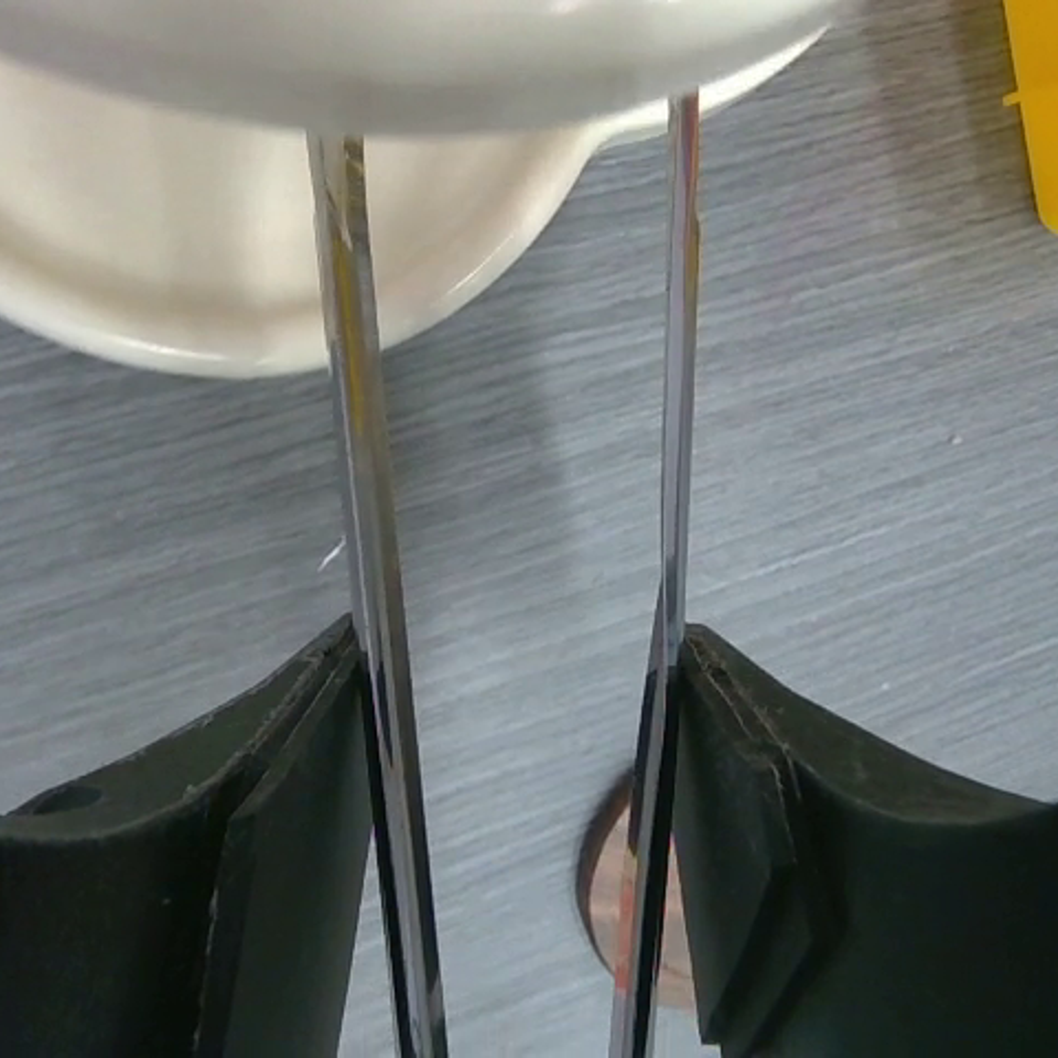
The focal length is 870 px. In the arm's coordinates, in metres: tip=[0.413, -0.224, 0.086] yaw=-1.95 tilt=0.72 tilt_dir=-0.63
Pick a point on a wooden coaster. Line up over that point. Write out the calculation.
Wooden coaster: pixel (600, 858)
Going straight down, the gripper lands at: (474, 562)
Gap right in the image ≈ 0.033 m
Gap up in the image ≈ -0.083 m
Image right, in the arm's axes = (cos(yaw), sin(yaw)) = (cos(-1.95), sin(-1.95)) = (-0.370, -0.929)
Image up, in the arm's axes = (-sin(yaw), cos(yaw)) = (0.929, -0.370)
Move = gap right · image right + gap up · image up = 0.033 · (-0.370, -0.929) + (-0.083) · (0.929, -0.370) = (-0.089, 0.000) m
Goal = tip + move = (0.413, -0.224) + (-0.089, 0.000) = (0.324, -0.224) m
Length of the move = √((-0.089)² + 0.000²) = 0.089 m
Lined up before moving (within 0.02 m)? 0.089 ≥ 0.02, so no
